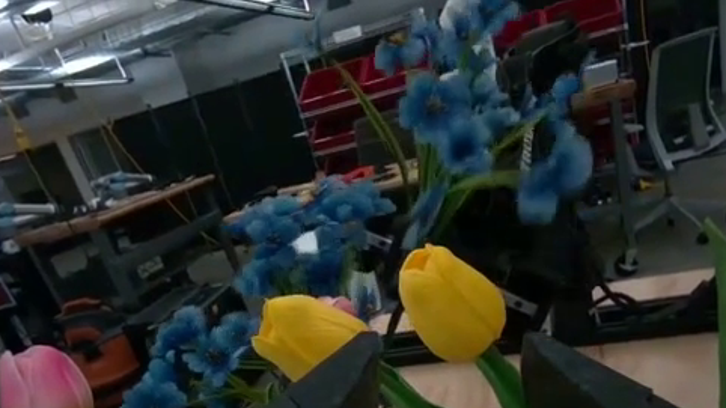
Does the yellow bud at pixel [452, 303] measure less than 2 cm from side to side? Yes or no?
no

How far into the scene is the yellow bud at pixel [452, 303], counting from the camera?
approximately 17.1 cm

